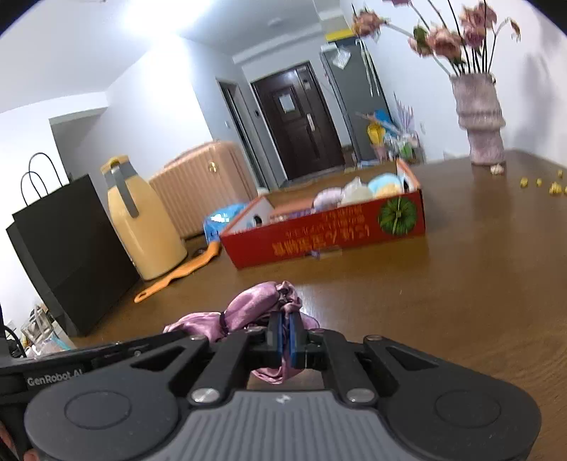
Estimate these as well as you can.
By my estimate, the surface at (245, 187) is 72.7 centimeters from the camera.
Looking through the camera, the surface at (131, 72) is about 232.8 centimeters away.
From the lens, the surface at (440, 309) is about 21.7 centimeters away.
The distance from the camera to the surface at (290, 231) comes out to 39.2 centimeters.
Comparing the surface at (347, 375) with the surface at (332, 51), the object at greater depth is the surface at (332, 51).
